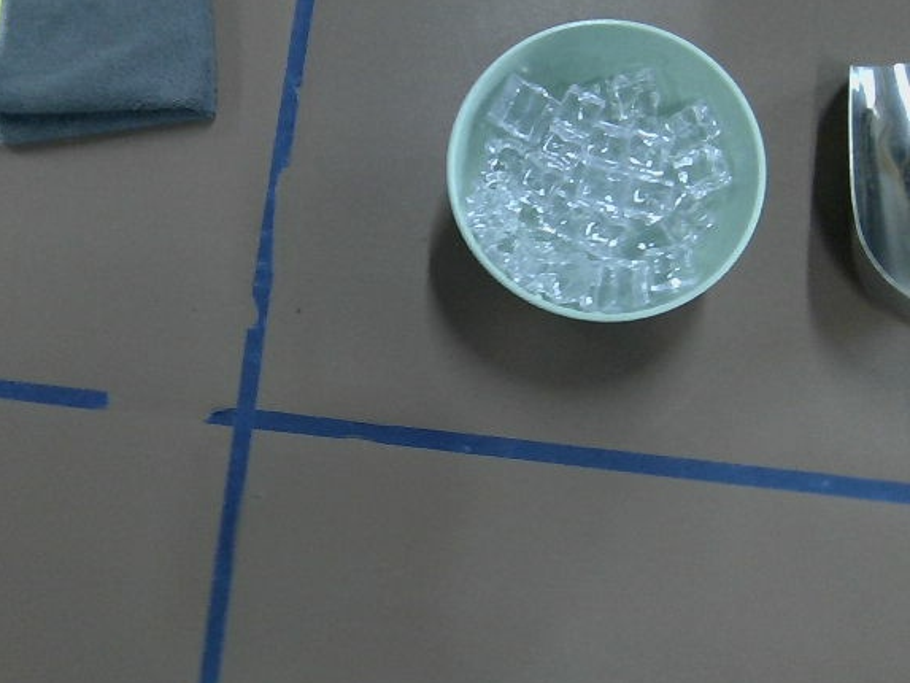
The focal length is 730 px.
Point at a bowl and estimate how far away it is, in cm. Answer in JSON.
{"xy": [562, 56], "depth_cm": 33.6}
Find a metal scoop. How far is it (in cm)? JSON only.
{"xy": [880, 88], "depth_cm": 35.5}
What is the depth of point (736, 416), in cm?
35.5
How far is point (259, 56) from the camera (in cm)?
39.6
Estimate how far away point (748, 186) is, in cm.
31.8
